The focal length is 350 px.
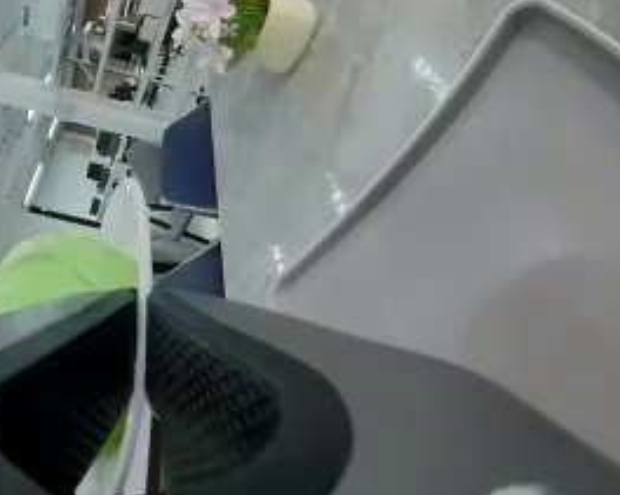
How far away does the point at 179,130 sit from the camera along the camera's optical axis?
96.5 centimetres

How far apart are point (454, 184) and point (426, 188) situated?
0.027m

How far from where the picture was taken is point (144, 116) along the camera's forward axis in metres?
3.075

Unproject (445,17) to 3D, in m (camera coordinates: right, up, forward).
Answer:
(0.144, 0.198, 0.309)

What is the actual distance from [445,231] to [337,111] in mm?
220

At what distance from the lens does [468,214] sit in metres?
0.285

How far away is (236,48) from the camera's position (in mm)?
457

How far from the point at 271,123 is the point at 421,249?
0.374 metres

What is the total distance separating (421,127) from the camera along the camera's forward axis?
303 millimetres

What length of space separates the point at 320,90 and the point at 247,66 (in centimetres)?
31.2

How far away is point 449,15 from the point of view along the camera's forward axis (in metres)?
0.305

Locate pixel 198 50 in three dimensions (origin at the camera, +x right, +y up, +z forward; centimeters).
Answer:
(-14.6, 28.5, 45.1)

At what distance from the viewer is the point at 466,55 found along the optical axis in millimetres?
295

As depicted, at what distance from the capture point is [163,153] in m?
0.941

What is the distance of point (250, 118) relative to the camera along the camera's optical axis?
26.18 inches

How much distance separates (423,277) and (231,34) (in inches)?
15.19

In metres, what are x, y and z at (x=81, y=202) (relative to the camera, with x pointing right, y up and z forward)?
(-3.564, 0.536, 4.908)
